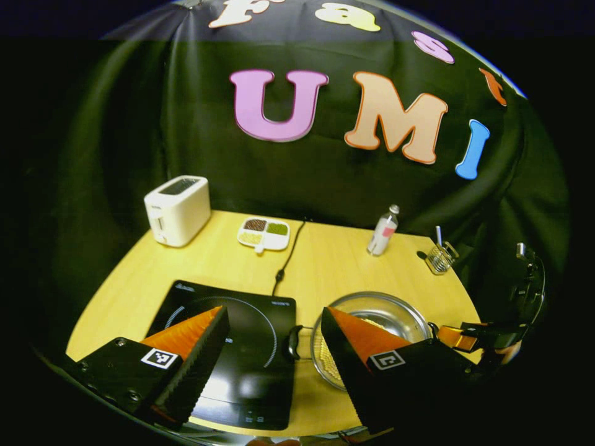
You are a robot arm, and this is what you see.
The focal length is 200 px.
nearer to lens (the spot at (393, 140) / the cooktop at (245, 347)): The cooktop at (245, 347)
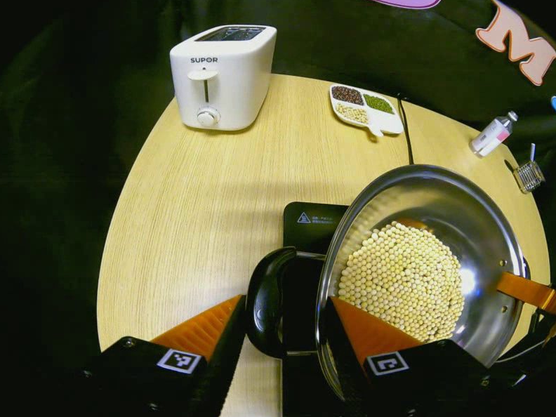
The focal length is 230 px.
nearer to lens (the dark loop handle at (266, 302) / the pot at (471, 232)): The dark loop handle
